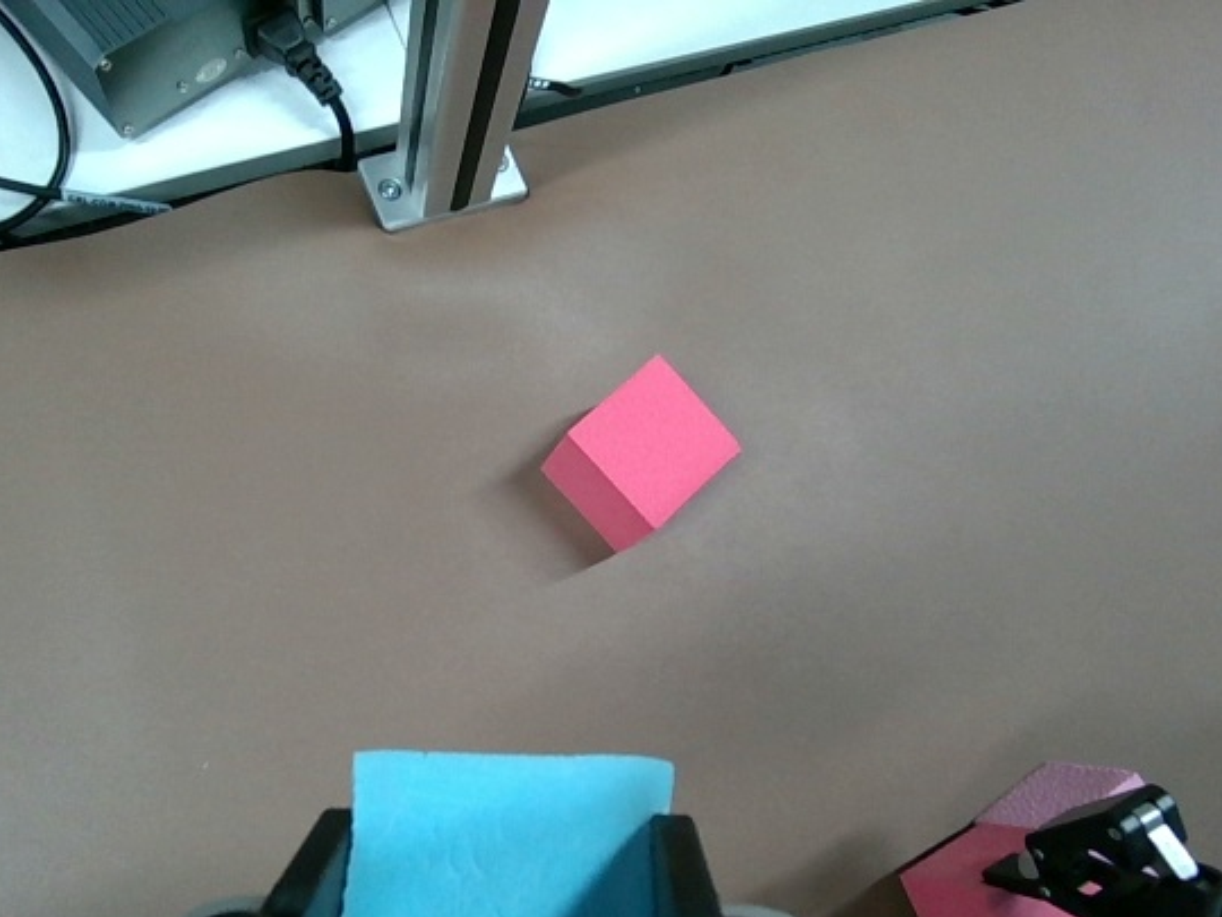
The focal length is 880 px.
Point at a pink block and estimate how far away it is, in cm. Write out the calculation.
Location: (632, 463)
Endpoints: (579, 509), (700, 402)
Size in the image = √((700 − 579)² + (509 − 402)²) = 162 px
Physical size ≈ 7.8 cm
Distance = focal length × physical size ÷ size in the image = 880 × 7.8 ÷ 162 = 42.4 cm
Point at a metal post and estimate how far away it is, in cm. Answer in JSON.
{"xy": [471, 46], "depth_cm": 33.1}
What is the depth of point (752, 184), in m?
0.505
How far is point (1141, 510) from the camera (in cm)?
53.4
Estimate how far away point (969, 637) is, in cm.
49.1
